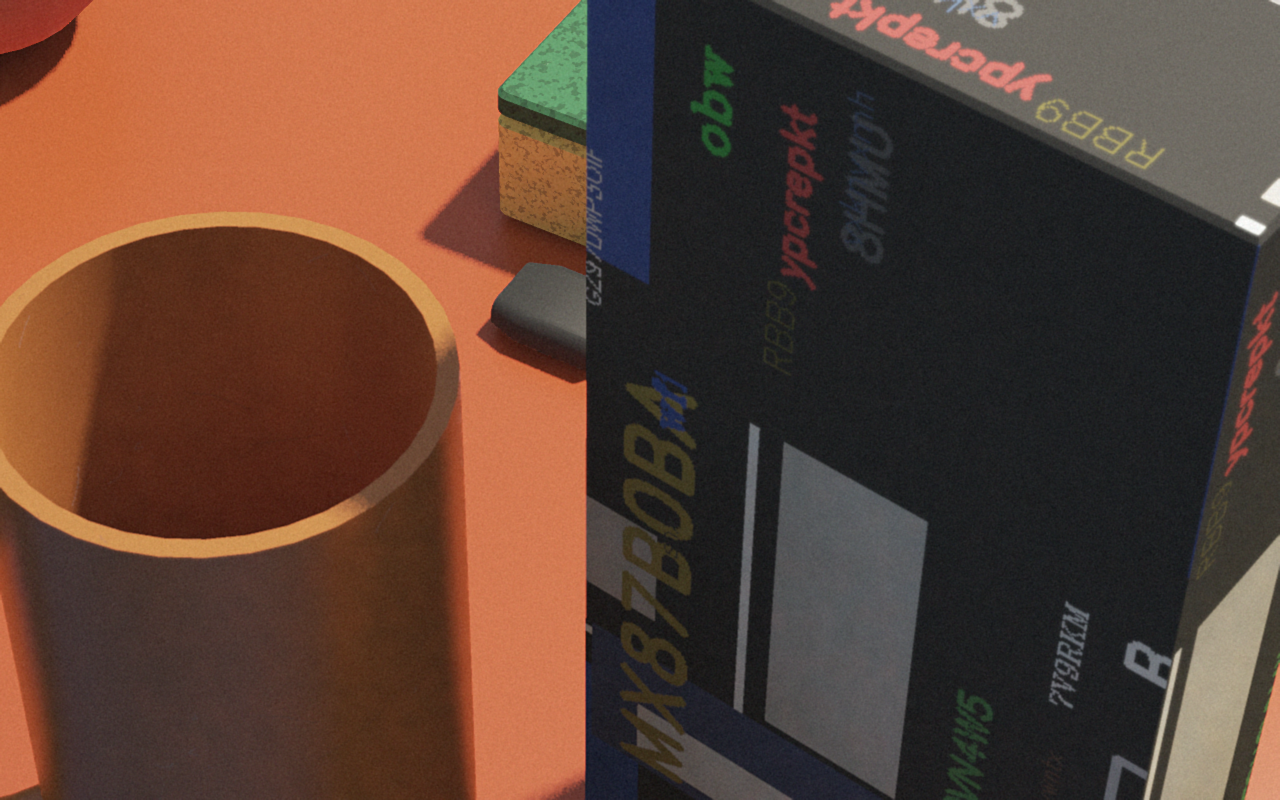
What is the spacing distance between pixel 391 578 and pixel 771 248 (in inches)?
2.71

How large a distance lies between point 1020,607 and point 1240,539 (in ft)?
0.097

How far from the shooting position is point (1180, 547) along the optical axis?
35.7 centimetres

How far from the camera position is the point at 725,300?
0.385m

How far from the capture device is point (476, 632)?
0.520 metres

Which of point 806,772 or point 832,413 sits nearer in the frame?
point 832,413

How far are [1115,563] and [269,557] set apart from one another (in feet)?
0.345

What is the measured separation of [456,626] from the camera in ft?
1.394

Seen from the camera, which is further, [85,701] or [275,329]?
[275,329]

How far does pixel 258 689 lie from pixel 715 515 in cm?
6.6

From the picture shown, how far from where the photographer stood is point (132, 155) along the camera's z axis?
23.94 inches

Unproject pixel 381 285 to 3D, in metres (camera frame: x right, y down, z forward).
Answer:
(-0.036, -0.016, 0.419)

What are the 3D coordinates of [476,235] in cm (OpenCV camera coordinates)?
(-3.2, -3.2, 59.3)

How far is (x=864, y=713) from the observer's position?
41.8 cm

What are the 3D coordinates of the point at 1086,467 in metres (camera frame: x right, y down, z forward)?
(0.053, 0.008, 0.359)

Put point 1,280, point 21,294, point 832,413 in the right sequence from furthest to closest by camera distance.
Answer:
point 1,280
point 21,294
point 832,413

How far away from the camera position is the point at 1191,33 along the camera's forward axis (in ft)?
1.136

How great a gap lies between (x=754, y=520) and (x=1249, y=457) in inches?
3.04

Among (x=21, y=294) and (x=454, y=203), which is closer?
(x=21, y=294)

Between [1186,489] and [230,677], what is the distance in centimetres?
12.8

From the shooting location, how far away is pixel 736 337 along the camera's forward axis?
0.388 m

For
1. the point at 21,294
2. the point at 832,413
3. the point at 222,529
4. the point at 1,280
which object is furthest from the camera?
the point at 1,280

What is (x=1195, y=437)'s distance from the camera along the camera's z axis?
34.4 centimetres
